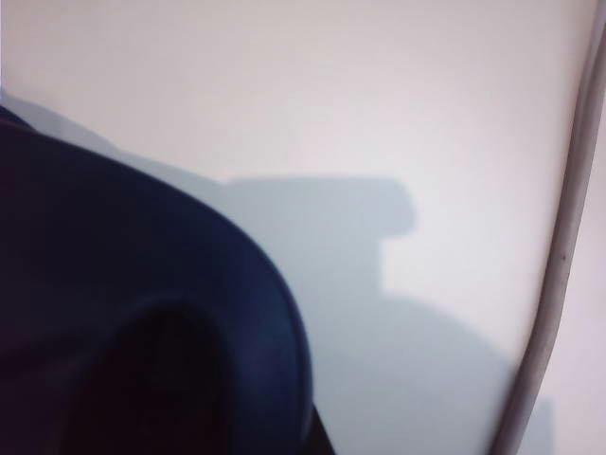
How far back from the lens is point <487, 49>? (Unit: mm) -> about 209mm
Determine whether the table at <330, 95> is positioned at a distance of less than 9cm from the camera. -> no
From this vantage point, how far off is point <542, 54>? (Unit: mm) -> about 208mm
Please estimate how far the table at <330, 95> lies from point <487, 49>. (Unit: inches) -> about 3in
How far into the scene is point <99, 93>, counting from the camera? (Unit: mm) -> about 209mm
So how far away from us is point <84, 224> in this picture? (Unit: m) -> about 0.19m
